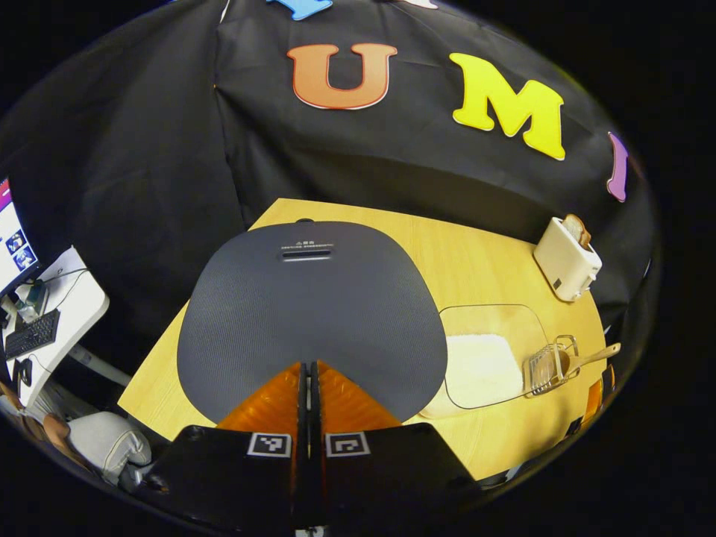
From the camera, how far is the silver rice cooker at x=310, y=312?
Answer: 0.180 metres
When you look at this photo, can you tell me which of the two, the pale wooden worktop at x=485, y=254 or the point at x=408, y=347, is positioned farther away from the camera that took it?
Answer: the pale wooden worktop at x=485, y=254
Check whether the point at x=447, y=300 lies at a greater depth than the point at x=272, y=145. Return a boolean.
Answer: false
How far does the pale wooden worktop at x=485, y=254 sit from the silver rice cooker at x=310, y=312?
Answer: 0.574 metres
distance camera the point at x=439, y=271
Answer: 0.522 metres
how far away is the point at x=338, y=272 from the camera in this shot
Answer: 0.212 metres
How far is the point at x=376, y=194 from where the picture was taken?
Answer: 0.684 metres
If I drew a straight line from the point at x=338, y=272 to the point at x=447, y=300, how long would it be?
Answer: 0.328 metres
